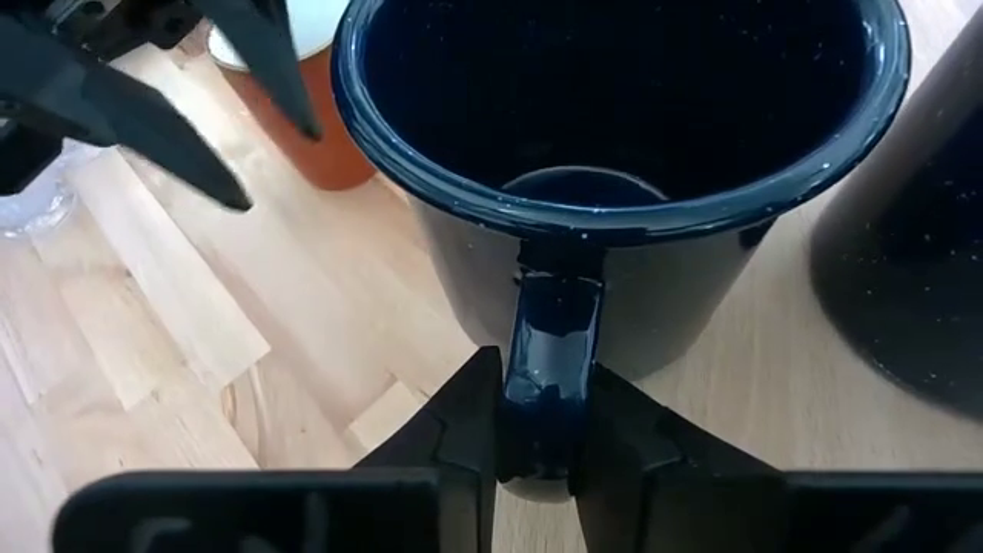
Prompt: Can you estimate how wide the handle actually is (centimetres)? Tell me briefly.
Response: I'd estimate 1.4 centimeters.

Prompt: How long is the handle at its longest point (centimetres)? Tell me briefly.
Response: It's about 3.8 centimeters long.

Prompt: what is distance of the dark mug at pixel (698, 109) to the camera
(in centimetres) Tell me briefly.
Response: It's about 14.3 centimeters away.

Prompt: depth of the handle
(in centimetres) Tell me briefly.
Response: Roughly 8.6 centimeters from the viewpoint.

